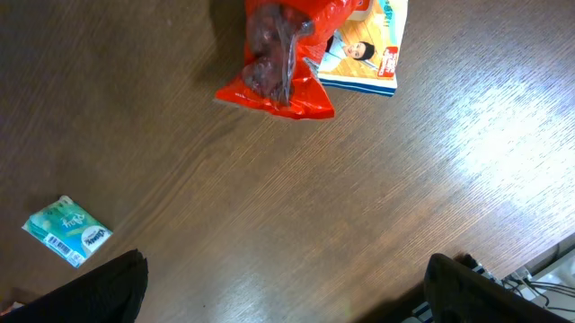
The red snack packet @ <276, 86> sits 16.9 centimeters from the gripper's fingertips.
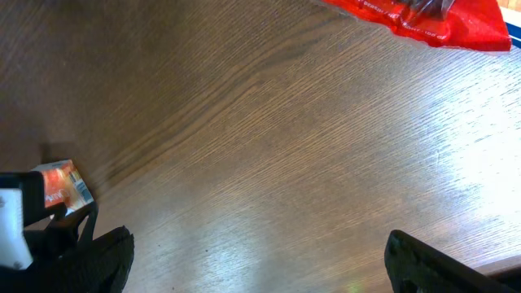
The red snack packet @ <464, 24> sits 15.2 centimeters from the gripper's fingertips.
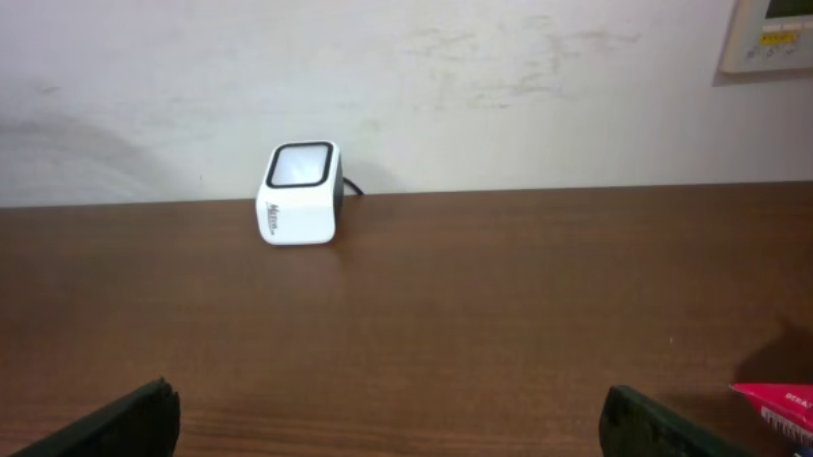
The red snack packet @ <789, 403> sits 24.9 centimeters from the gripper's fingertips.
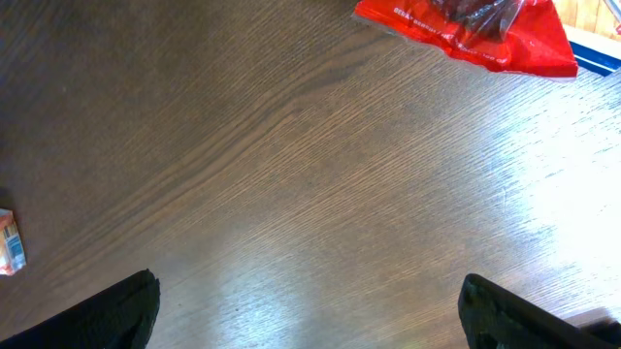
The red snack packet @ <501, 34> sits 14.3 centimeters from the gripper's fingertips.
